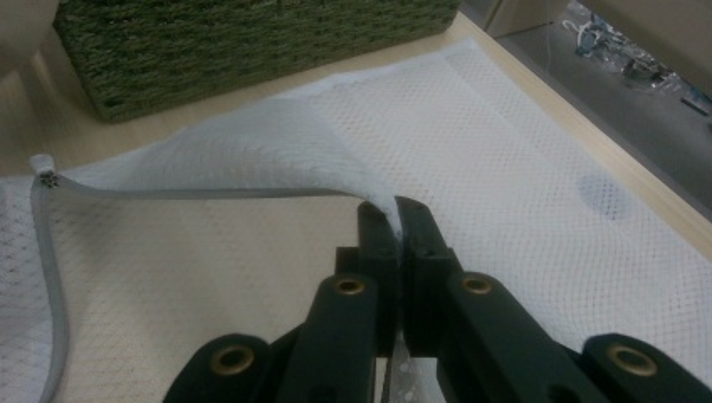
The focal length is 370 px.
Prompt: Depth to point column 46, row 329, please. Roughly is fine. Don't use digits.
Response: eight inches

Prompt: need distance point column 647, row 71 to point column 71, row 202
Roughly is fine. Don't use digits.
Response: ninety-six inches

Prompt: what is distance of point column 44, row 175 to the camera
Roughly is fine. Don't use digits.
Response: nine inches

